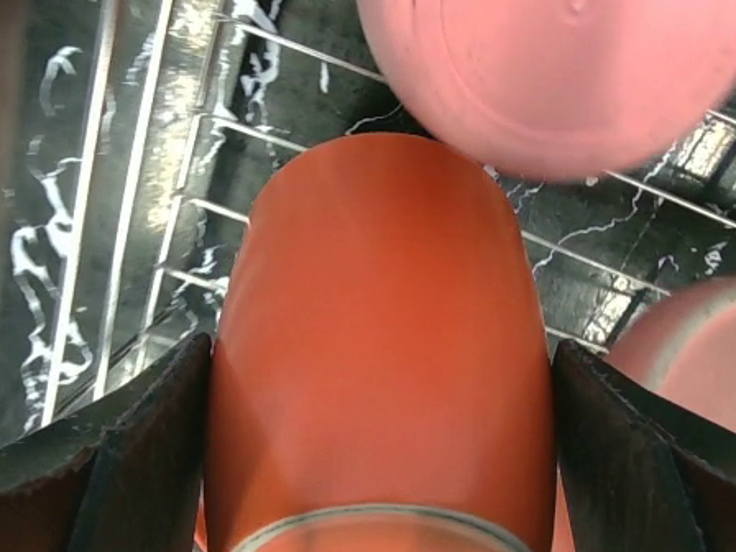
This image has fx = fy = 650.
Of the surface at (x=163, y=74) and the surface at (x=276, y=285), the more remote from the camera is the surface at (x=163, y=74).
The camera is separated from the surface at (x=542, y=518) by 11 cm.
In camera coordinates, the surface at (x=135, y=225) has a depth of 25 cm.
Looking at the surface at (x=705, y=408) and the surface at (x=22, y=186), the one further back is the surface at (x=22, y=186).
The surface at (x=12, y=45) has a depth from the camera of 22 cm.
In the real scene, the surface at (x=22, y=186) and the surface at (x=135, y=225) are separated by 4 cm, point to point.
